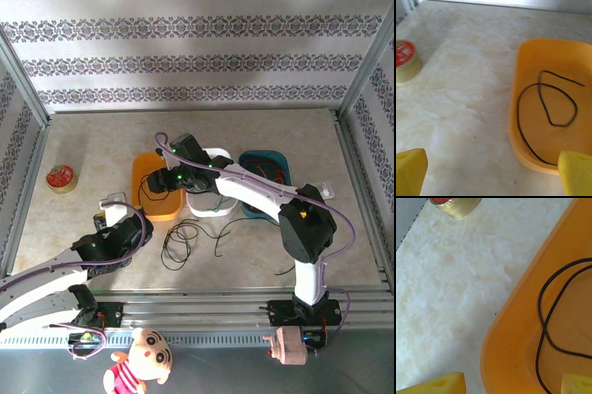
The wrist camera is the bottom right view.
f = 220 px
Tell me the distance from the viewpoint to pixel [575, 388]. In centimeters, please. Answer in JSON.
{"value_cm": 7}
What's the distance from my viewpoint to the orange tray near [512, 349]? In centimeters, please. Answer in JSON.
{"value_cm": 23}
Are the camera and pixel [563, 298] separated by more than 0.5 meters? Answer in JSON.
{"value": false}
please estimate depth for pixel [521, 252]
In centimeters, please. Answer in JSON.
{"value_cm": 29}
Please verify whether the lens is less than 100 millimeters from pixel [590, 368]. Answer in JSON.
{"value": false}
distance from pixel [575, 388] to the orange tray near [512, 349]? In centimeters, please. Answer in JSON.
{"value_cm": 16}
